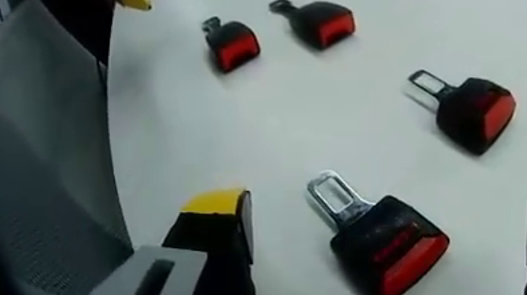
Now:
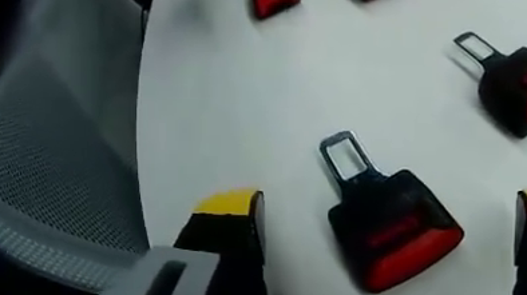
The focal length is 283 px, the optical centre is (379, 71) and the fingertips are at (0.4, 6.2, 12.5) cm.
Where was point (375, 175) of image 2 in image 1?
[361, 205]
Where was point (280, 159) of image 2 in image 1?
[272, 204]
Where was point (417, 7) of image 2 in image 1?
[370, 50]
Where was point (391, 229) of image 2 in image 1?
[389, 245]
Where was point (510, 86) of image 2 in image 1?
[464, 112]
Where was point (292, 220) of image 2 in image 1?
[298, 263]
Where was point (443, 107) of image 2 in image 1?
[407, 138]
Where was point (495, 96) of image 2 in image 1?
[452, 123]
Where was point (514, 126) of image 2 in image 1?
[472, 145]
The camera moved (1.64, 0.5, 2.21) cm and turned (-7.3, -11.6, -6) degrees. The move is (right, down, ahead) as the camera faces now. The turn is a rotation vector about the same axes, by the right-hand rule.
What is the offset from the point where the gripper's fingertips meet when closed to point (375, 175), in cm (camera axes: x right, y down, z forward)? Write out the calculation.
Same point in image 1: (361, 205)
Lens distortion: significant, but it mostly cancels in the depth
Without the rotation = (361, 205) rotated by (7.3, 11.6, 6) degrees = (407, 164)
Shift in x = 407 - 375 = 32 px
Pixels from centre = 407 - 379 = 28 px
Depth = (focal length · move right - pixels from centre · move ahead) / shift = (283 · 1.64 - 28 · 2.21) / 32 = (464.12 - 61.88) / 32 = 402.24 / 32 = 12.6 cm
Right of the camera ≈ -0.2 cm
Down from the camera ≈ 4.9 cm
Offset = (right, down, depth) - fingertips = (-0.2, 4.9, 12.6) - (0.4, 6.2, 12.5) = (-0.6, -1.3, 0.1) cm
If I closed now, would that point be between the fingertips? maybe
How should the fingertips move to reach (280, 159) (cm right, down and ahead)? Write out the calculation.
Same point in image 1: (272, 204)
Lens distortion: too large to triangulate
Estimated depth ≈ 16.1 cm
Right of the camera ≈ -6.1 cm
Down from the camera ≈ 5.4 cm
Offset = (right, down, depth) - fingertips = (-6.1, 5.4, 16.1) - (0.4, 6.2, 12.5) = (-6.5, -0.8, 3.6) cm
If I closed now, would that point be between the fingertips? no
